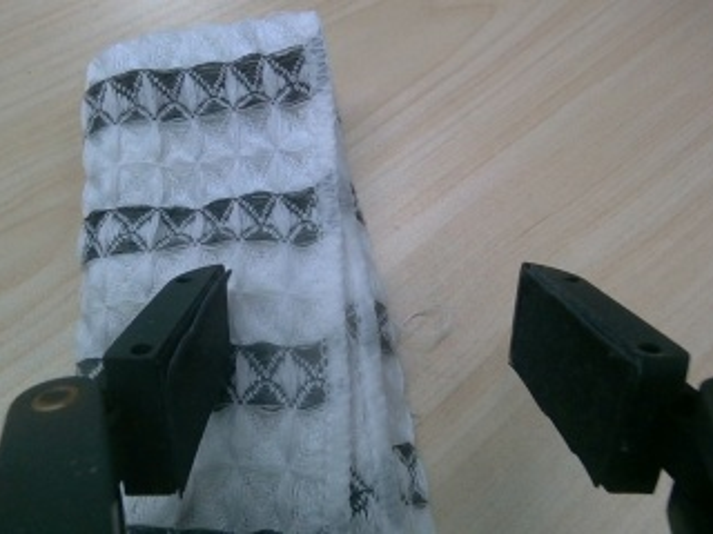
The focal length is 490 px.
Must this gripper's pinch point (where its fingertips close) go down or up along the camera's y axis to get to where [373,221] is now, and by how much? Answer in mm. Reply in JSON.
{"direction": "up", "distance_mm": 21}

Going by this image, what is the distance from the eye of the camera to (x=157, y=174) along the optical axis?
0.119 m

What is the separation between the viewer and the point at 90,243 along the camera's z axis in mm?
114

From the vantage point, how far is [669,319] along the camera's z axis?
14.6 cm

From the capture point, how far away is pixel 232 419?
10.0 centimetres

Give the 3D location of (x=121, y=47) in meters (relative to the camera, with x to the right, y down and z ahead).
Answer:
(-0.062, -0.058, 0.124)

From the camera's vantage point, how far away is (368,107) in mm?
163

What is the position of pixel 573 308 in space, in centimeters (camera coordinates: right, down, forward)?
(3.5, 0.7, 7.9)

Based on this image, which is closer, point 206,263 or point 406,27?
point 206,263

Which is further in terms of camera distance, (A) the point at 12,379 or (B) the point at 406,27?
(B) the point at 406,27

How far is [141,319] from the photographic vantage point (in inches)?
2.83

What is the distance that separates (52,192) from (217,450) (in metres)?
0.097

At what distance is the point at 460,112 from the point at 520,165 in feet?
0.089

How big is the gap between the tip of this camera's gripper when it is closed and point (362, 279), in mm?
6

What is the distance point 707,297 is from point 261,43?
148 mm

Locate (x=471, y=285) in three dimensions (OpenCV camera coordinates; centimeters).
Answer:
(3.3, 0.5, 14.3)

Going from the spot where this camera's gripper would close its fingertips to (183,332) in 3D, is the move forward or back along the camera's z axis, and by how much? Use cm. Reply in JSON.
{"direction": "back", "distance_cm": 4.2}

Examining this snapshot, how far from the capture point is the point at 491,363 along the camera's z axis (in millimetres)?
135

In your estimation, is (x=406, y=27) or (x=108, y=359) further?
(x=406, y=27)

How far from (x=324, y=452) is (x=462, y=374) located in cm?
5.1

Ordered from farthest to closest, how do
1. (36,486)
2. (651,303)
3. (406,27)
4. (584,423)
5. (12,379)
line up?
(406,27)
(651,303)
(12,379)
(584,423)
(36,486)

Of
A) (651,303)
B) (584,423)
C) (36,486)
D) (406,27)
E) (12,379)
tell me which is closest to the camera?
(36,486)

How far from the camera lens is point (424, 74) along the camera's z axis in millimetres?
171

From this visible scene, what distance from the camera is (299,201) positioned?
4.54 inches

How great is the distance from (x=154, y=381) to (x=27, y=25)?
0.166 meters

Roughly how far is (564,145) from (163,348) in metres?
0.148

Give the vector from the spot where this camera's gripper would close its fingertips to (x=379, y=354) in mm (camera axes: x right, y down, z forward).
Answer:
(3, 13, 2)
